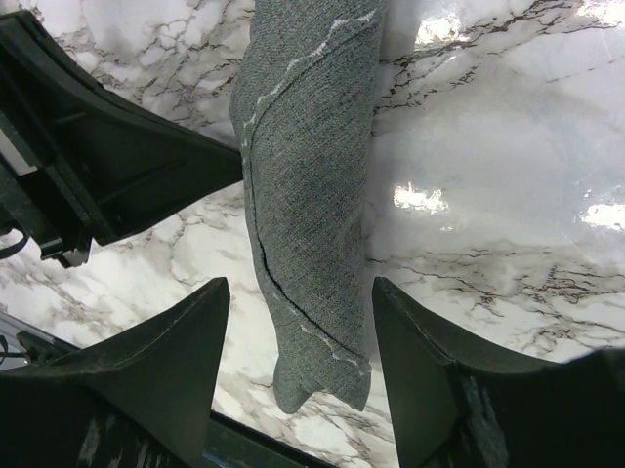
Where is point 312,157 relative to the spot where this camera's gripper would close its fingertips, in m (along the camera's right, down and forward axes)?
(0.005, -0.052, 0.010)

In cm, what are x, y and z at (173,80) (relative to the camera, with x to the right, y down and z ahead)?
(-9.0, -9.8, 24.1)

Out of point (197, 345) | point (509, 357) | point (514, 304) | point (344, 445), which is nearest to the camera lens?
point (509, 357)

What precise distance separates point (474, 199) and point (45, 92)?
19.3cm

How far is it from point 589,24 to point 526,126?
0.039m

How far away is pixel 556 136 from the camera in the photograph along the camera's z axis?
0.155m

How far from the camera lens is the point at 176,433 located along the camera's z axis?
92 millimetres

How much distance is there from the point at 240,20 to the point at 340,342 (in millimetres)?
177

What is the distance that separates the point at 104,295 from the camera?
1.299ft

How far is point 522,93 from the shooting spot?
155 mm

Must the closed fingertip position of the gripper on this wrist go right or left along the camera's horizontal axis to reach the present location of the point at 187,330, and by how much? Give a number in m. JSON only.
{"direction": "left", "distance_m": 0.028}

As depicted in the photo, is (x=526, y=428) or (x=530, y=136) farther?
(x=530, y=136)

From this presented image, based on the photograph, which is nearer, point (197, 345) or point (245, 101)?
point (197, 345)

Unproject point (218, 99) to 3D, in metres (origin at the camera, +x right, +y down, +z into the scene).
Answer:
(-0.058, -0.082, 0.229)

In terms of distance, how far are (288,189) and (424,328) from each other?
0.307 feet

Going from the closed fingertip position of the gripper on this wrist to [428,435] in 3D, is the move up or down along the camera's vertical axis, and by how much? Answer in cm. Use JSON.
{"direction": "down", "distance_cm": 2.1}

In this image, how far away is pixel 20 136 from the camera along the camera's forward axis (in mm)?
146

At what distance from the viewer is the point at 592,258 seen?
0.544 ft

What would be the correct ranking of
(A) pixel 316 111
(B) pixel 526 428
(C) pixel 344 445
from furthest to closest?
1. (C) pixel 344 445
2. (A) pixel 316 111
3. (B) pixel 526 428

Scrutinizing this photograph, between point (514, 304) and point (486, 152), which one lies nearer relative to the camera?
point (486, 152)

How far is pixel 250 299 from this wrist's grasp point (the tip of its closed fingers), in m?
0.146

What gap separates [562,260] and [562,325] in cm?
3.4

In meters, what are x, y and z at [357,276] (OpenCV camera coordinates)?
(0.021, 0.020, 0.193)

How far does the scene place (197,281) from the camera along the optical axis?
30.8cm

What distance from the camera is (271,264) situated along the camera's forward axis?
0.187m

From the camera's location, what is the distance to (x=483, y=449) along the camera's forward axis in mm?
59
